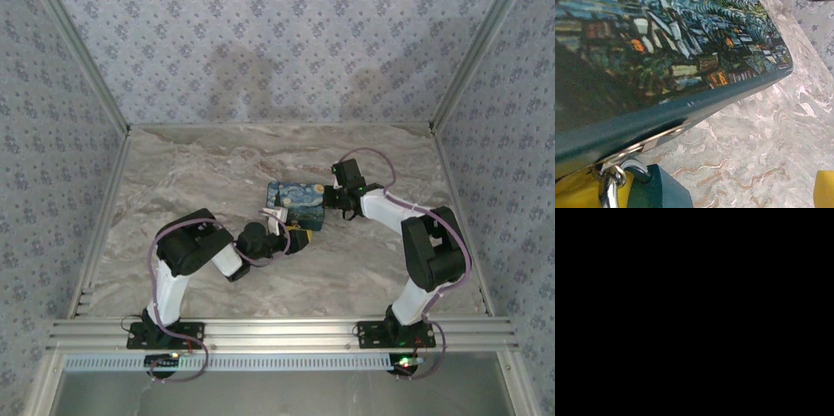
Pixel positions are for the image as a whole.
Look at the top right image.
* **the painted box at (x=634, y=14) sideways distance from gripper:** left 0.7 inches
